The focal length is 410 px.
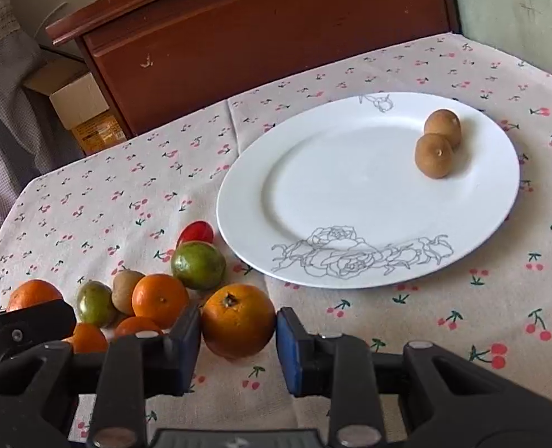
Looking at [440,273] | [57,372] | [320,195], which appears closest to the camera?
[57,372]

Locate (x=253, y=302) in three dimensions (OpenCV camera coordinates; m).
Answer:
(-0.007, 0.027, 0.139)

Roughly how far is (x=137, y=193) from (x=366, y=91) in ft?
0.76

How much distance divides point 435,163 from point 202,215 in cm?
16.8

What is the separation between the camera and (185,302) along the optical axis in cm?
22.6

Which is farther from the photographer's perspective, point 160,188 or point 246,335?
point 160,188

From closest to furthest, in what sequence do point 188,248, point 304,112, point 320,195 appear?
point 188,248
point 320,195
point 304,112

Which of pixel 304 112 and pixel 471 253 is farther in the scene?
pixel 304 112

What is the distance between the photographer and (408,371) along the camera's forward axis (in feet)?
0.28

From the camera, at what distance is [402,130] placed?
0.987 feet

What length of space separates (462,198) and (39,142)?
604 mm

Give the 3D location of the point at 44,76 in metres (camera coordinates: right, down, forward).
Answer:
(-0.409, -0.265, 0.624)

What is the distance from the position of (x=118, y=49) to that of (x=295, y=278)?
37.3cm

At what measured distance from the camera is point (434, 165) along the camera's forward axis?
240 millimetres

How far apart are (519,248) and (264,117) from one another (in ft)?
0.87

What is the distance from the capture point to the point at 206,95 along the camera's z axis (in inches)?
18.69

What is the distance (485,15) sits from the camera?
37.9 centimetres

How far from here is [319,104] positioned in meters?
0.37

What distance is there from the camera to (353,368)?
83 mm

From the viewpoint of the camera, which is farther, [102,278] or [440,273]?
[102,278]

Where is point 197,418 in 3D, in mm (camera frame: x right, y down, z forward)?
(-35, 92, 178)

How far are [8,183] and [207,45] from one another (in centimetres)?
37.1

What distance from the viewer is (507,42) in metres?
0.36
